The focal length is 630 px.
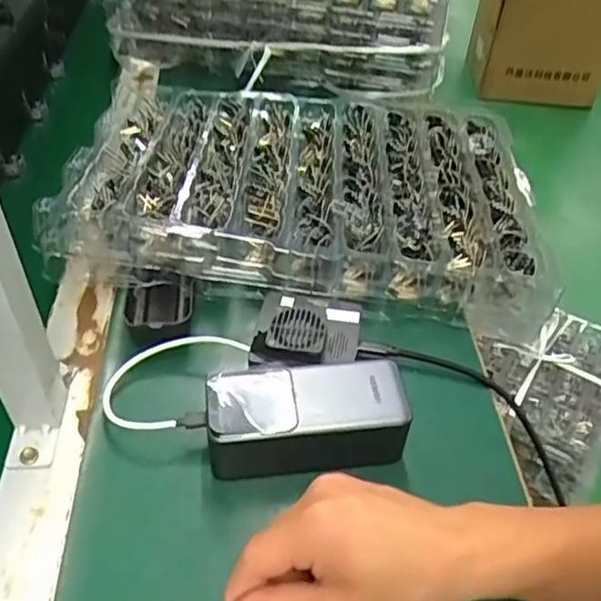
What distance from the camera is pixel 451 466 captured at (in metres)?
0.515

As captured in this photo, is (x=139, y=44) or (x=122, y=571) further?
(x=139, y=44)

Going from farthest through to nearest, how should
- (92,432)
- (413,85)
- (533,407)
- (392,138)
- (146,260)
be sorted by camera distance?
(533,407) > (413,85) > (392,138) > (146,260) > (92,432)

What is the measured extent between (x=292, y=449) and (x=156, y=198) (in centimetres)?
23.3

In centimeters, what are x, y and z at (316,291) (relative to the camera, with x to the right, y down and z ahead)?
(1.2, -0.7, 48.4)

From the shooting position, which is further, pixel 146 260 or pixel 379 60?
pixel 379 60

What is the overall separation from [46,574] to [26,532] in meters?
0.031

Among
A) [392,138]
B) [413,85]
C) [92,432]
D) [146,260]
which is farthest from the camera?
[413,85]

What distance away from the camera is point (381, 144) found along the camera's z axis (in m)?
0.609

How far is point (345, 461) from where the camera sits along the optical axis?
0.412 meters

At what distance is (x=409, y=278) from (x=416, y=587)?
0.257 metres

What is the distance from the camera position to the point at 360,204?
521 mm

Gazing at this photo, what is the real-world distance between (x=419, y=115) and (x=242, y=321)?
287mm

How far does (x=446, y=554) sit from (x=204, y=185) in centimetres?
34.6

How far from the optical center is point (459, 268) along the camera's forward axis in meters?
0.508

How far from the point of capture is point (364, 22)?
70.0cm

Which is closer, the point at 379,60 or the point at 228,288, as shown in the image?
the point at 228,288

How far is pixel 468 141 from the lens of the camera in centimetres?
61.4

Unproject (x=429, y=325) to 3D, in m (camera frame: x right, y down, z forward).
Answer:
(0.105, 0.020, 0.510)

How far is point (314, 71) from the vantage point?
0.751 meters

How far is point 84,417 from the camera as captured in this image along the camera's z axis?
44.2cm

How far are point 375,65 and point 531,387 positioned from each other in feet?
1.958

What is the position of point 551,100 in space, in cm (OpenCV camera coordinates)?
(88.0, -70.1, 220.2)
